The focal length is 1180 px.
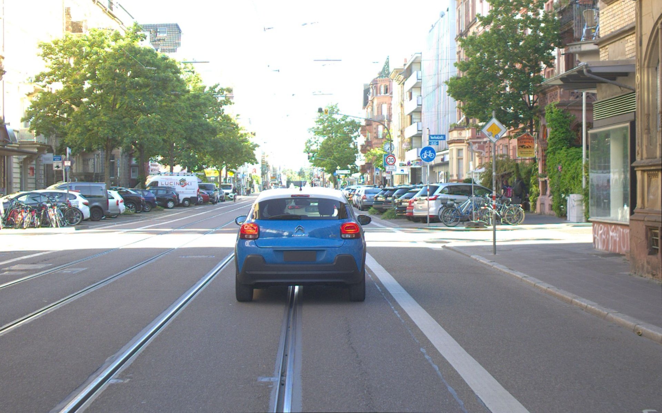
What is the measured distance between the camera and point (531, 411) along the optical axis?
26.7 ft

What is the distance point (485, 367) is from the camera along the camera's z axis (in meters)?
10.1

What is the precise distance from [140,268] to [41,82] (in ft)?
173

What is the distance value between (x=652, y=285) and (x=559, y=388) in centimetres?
893

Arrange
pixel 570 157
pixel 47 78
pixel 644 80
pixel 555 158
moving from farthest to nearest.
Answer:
pixel 47 78 > pixel 555 158 > pixel 570 157 > pixel 644 80

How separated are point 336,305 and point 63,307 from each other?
346cm

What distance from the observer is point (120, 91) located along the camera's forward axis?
6112 centimetres

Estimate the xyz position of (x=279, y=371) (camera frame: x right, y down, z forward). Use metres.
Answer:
(-0.40, 1.39, 9.73)

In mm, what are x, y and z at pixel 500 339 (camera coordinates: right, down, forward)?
(1730, 1373, 11923)

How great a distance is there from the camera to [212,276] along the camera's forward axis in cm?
1949

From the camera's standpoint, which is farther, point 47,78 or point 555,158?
point 47,78

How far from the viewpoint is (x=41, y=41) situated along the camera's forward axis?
74736 mm

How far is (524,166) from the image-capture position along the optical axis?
6223 centimetres

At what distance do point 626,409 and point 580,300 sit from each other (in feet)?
26.1

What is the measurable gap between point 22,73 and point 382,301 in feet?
190

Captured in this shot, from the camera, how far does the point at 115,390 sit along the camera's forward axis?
8.97 metres

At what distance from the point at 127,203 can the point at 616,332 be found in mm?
47050

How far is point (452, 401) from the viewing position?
8442 millimetres

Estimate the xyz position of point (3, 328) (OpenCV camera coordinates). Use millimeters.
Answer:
(-3554, 1366, 12901)

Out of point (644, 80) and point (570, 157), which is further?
point (570, 157)

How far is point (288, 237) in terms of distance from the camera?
14648mm

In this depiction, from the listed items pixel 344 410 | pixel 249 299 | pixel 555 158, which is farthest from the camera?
pixel 555 158
